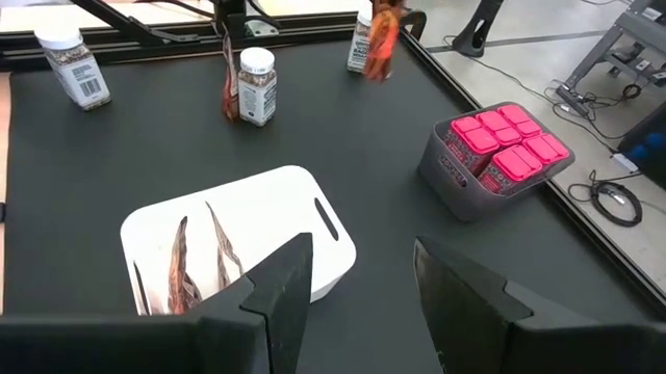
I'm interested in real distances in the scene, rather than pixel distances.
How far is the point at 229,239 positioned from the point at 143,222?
0.08 meters

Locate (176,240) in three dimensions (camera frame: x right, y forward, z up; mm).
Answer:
(-154, 326, -51)

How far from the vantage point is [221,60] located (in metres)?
0.60

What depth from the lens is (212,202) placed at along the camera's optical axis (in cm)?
34.8

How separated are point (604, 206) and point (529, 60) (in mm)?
1414

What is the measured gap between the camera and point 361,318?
37.9cm

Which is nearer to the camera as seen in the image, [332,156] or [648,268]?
[332,156]

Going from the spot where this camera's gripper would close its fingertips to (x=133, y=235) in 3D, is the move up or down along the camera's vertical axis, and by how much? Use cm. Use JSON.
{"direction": "down", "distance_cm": 2.5}

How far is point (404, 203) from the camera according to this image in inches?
19.21

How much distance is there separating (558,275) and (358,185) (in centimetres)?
30.3

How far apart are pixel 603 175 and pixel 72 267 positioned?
8.061ft

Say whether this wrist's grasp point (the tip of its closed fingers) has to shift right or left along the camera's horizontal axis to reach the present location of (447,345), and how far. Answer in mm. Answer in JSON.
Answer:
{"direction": "right", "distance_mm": 17}

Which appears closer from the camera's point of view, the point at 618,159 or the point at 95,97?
the point at 95,97

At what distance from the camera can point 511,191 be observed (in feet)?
1.50

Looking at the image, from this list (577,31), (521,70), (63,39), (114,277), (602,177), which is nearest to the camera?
(114,277)

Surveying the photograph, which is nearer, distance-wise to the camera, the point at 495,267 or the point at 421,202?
the point at 495,267

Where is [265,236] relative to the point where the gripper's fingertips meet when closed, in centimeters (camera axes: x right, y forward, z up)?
(-8.2, 23.8, -3.1)

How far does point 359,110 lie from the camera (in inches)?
23.35

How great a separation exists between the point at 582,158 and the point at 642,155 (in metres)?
0.38

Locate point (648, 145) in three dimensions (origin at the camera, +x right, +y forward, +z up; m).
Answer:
(1.887, 2.004, 0.256)

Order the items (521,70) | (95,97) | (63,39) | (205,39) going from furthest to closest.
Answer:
(521,70)
(205,39)
(95,97)
(63,39)

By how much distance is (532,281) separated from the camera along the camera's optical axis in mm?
449

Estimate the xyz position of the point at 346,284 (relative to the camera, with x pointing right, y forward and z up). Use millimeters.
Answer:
(13, 400, -114)

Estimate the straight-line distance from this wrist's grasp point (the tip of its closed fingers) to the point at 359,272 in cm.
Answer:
31.4

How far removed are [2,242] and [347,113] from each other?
1.565ft

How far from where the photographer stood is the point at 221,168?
465 mm

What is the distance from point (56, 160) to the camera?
16.77 inches
